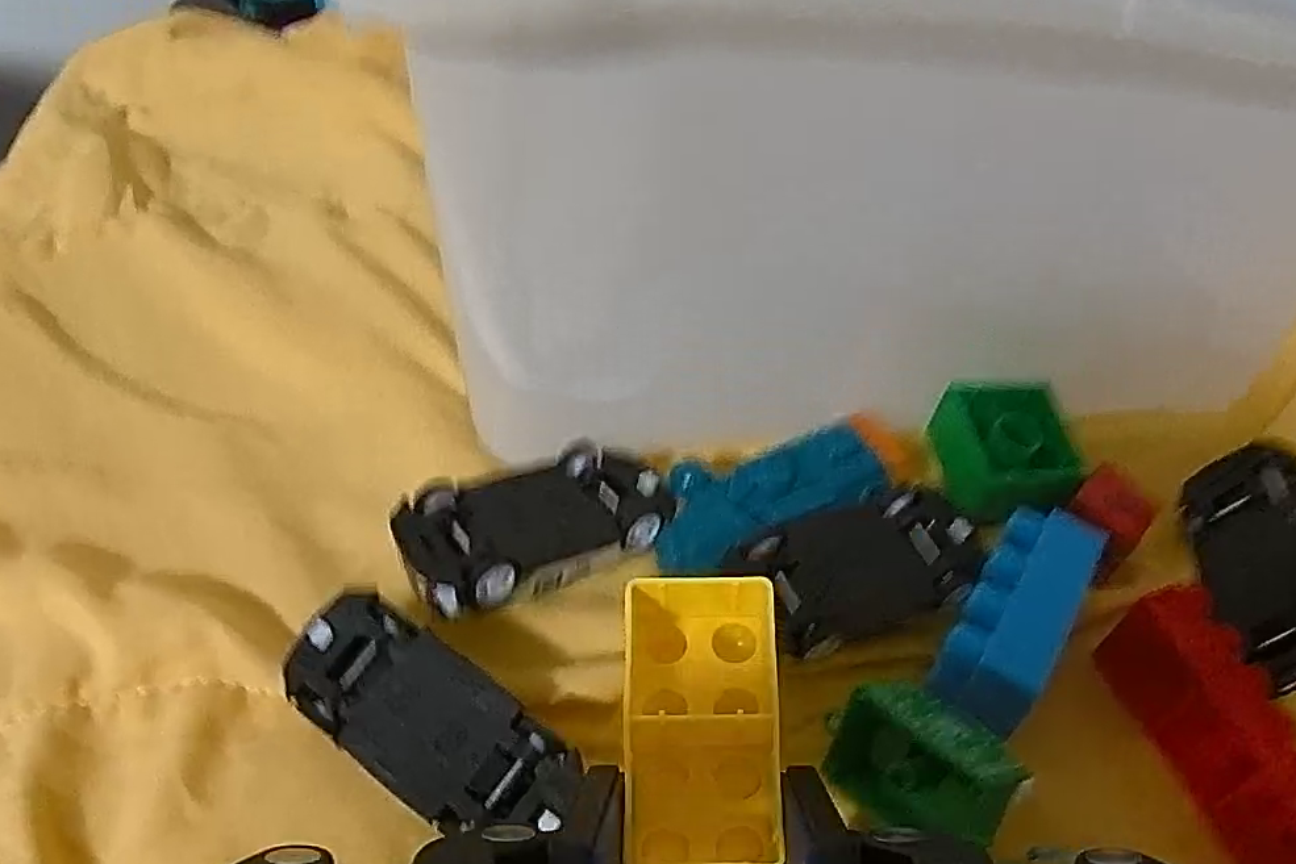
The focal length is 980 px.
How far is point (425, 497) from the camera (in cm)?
20.8
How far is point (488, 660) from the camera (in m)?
0.209
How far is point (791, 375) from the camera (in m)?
0.230
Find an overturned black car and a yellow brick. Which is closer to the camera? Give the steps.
Overturned black car: pixel (433, 720), depth ≈ 18.6 cm
Yellow brick: pixel (703, 720), depth ≈ 15.0 cm
Depths: 15.0 < 18.6
Closer to the camera: yellow brick
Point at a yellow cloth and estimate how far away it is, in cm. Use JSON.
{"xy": [42, 489], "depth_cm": 21.9}
